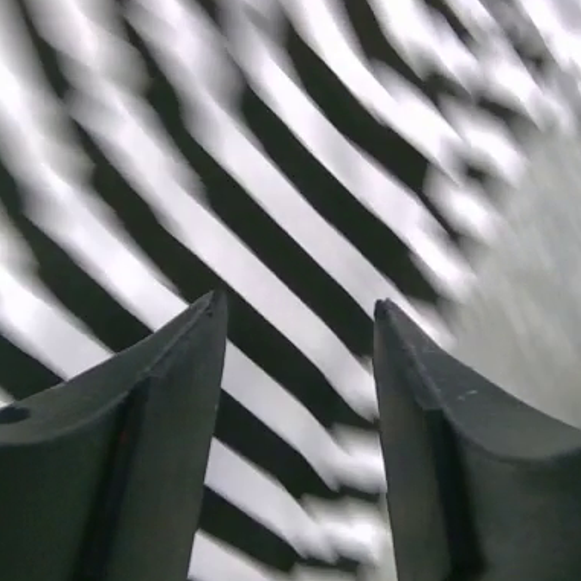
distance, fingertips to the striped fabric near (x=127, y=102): 155 millimetres
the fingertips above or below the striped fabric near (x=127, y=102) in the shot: below
